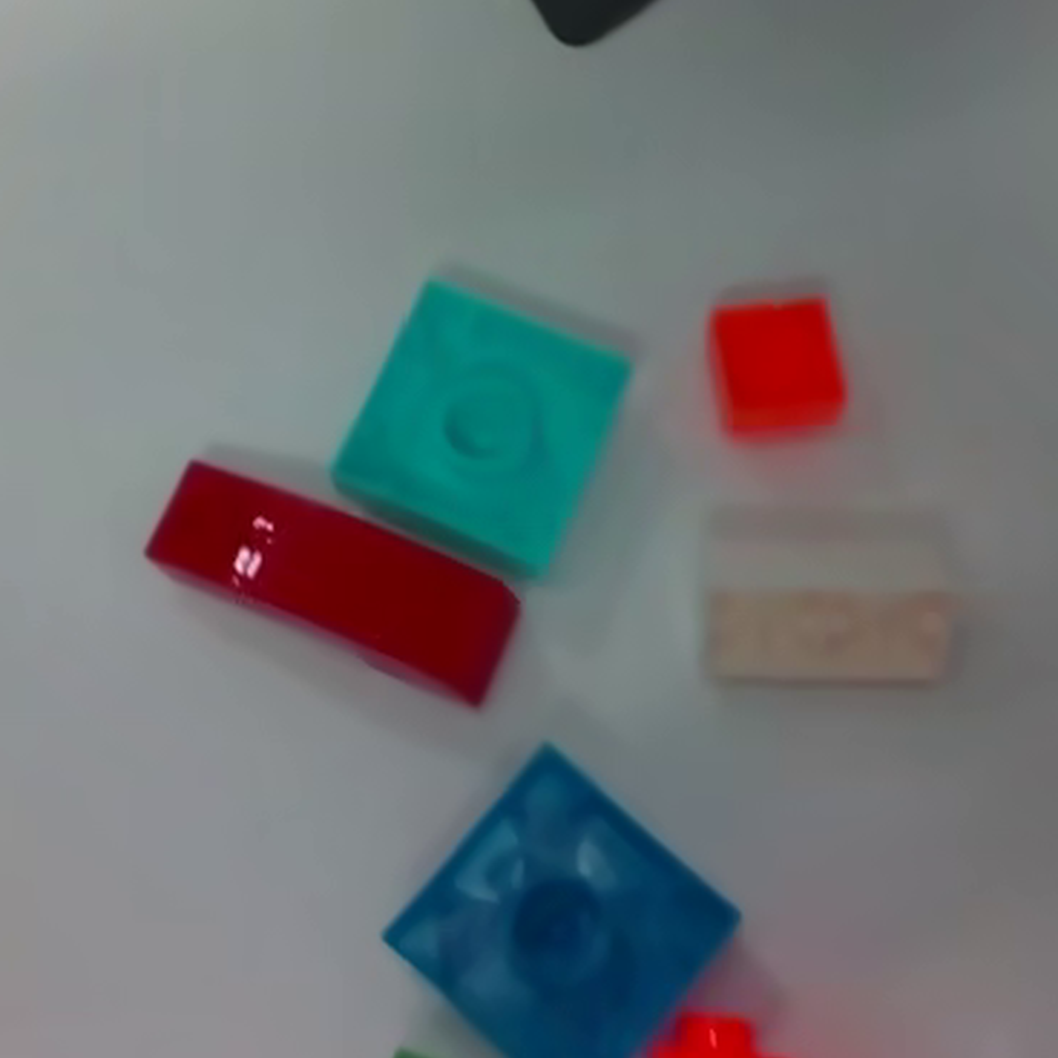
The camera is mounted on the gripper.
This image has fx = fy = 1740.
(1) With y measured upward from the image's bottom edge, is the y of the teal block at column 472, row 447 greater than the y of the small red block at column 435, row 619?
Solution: Yes.
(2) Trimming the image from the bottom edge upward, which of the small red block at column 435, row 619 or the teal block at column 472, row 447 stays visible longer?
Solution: The teal block.
